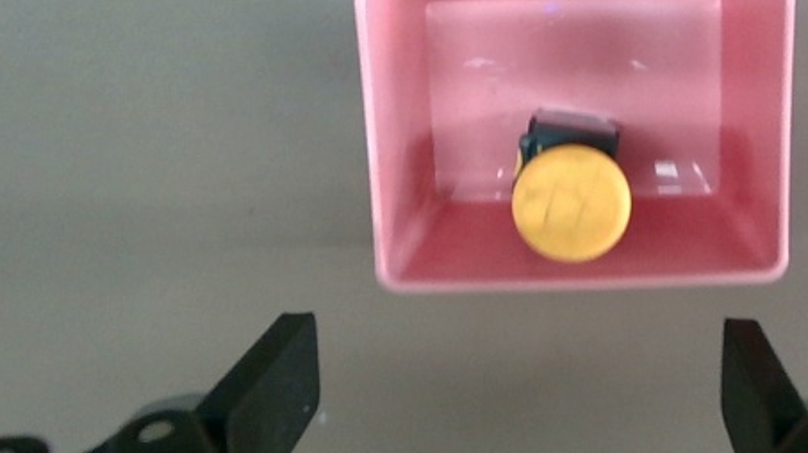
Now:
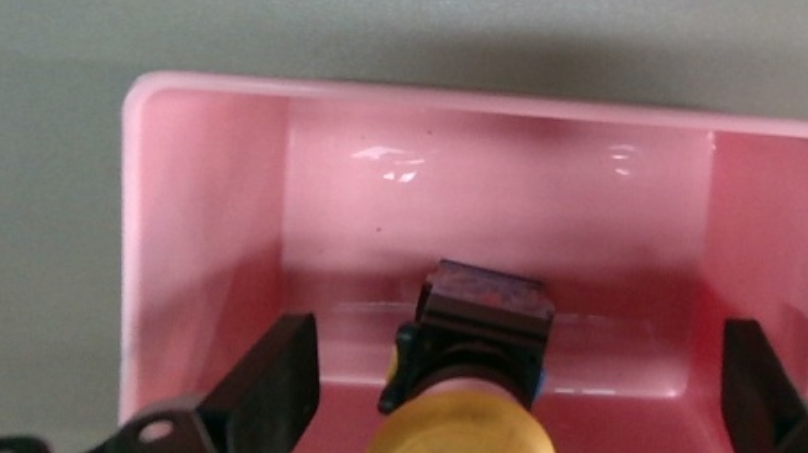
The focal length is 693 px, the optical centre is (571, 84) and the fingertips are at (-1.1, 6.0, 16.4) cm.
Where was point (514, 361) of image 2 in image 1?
[596, 144]
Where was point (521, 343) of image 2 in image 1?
[600, 141]
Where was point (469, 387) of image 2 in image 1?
[570, 147]
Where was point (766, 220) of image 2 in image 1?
[750, 47]
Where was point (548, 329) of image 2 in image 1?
[616, 133]
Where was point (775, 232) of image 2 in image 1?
[755, 53]
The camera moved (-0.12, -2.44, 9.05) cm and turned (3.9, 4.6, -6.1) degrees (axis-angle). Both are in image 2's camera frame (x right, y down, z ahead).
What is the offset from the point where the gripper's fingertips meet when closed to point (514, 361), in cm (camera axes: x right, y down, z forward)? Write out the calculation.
Match in image 1: (596, 144)
Lens distortion: small
Corrected for the turn = (596, 144) rotated by (-3.9, -4.6, 6.1) degrees = (531, 191)
Parallax in y = 191 - 361 = -170 px
Pixels from centre = 191 - 84 = 107 px
Depth = (focal length × move down - pixels from centre × move ahead) / parallax = (693 × (-2.44) - 107 × 9.05) / (-170) = (-1690.92 - 968.35) / (-170) = -2659.27 / (-170) = 15.6 cm
Right of the camera = (x - centre x) × depth / focal length = (514 - 571) × 15.6 / 693 = -1.3 cm
Down from the camera = (y - centre y) × depth / focal length = (361 - 84) × 15.6 / 693 = 6.2 cm
From the fingertips = (right, down, depth) - fingertips = (-1.3, 6.2, 15.6) - (-1.1, 6.0, 16.4) = (-0.2, 0.2, -0.8) cm
Between the fingers? yes
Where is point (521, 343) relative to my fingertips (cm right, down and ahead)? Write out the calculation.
Match in image 1: (600, 141)
Lens distortion: small
Corrected for the turn = (600, 141) rotated by (-3.9, -4.6, 6.1) degrees = (536, 189)
Parallax in y = 189 - 343 = -154 px
Pixels from centre = 189 - 84 = 105 px
Depth = (focal length × move down - pixels from centre × move ahead) / parallax = (693 × (-2.44) - 105 × 9.05) / (-154) = (-1690.92 - 950.25) / (-154) = -2641.17 / (-154) = 17.2 cm
Right of the camera = (x - centre x) × depth / focal length = (521 - 571) × 17.2 / 693 = -1.2 cm
Down from the camera = (y - centre y) × depth / focal length = (343 - 84) × 17.2 / 693 = 6.4 cm
From the fingertips = (right, down, depth) - fingertips = (-1.2, 6.4, 17.2) - (-1.1, 6.0, 16.4) = (-0.1, 0.4, 0.8) cm
Between the fingers? maybe
